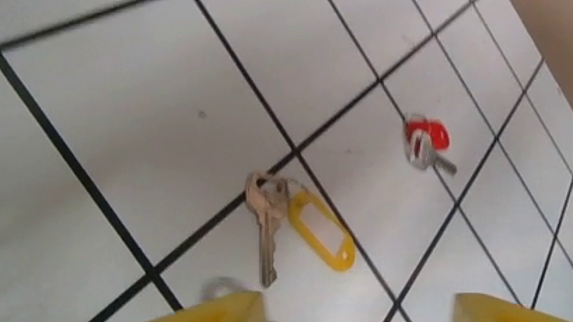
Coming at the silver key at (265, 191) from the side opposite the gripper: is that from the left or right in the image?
left
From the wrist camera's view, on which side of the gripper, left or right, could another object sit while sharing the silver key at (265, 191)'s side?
left
